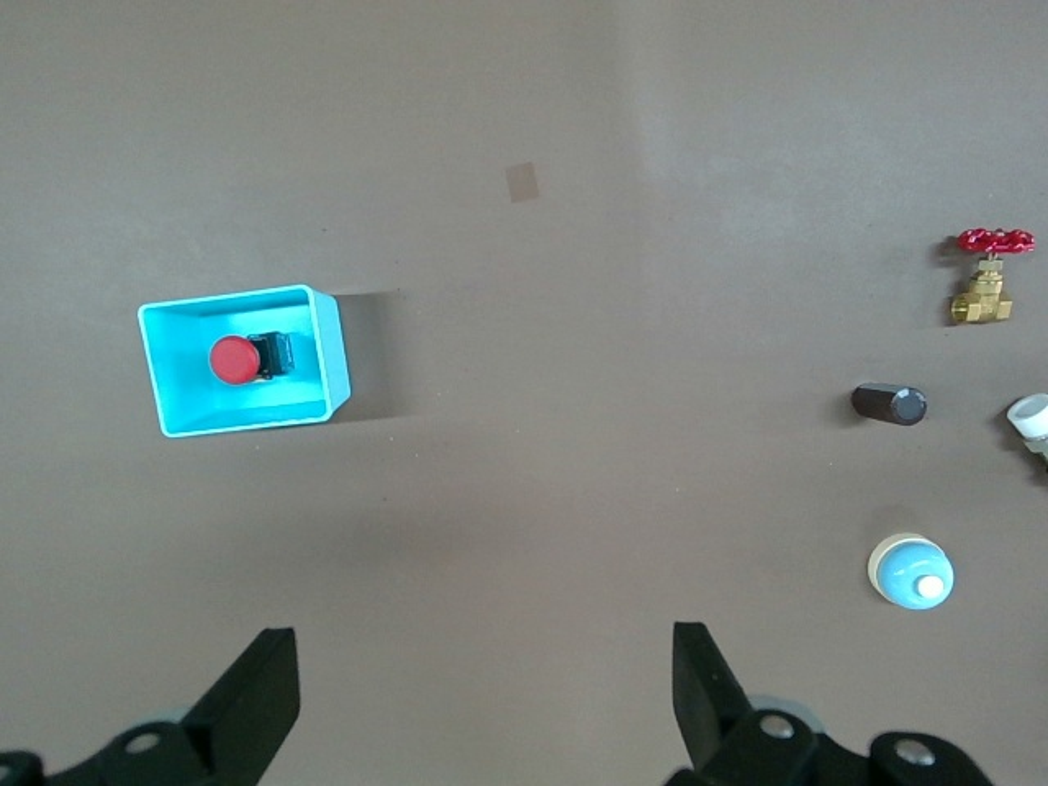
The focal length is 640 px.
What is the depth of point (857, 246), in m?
0.526
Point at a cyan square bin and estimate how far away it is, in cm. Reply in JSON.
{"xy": [187, 359], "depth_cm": 54.8}
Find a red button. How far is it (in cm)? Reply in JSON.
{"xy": [234, 356], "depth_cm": 49.6}
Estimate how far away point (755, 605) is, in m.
0.581
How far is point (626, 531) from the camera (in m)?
0.577
